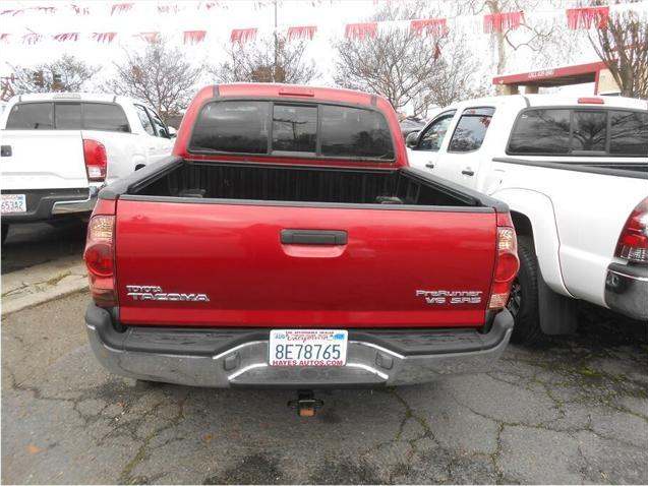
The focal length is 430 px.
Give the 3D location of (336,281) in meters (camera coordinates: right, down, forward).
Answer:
(0.05, 0.17, 1.94)

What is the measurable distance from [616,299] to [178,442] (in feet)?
8.46

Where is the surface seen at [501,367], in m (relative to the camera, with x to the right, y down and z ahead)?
(1.31, 0.92, 3.21)

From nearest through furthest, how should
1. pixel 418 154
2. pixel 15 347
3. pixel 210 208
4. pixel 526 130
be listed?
pixel 210 208 → pixel 15 347 → pixel 526 130 → pixel 418 154

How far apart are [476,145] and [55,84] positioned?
2632 cm

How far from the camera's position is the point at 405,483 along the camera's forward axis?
212cm

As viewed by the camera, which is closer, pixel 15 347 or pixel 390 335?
pixel 390 335

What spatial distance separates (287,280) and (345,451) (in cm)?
107

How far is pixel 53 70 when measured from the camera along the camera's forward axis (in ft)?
78.7

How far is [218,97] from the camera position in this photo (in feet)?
11.2

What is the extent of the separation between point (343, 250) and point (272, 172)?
1683 millimetres

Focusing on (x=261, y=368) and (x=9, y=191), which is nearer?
(x=261, y=368)

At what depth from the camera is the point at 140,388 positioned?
281 centimetres

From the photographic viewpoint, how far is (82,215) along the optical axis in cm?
496

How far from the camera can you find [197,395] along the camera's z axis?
9.09ft

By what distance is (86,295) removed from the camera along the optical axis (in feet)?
14.0

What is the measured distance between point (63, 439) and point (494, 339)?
91.6 inches

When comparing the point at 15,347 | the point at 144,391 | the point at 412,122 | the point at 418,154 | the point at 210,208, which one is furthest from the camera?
the point at 412,122

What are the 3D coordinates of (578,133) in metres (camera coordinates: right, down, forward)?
(2.50, -1.07, 4.26)

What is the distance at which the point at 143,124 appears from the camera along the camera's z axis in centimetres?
706

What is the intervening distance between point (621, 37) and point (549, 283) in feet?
36.2

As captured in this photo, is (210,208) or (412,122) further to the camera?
(412,122)

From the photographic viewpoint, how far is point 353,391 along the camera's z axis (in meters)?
2.87
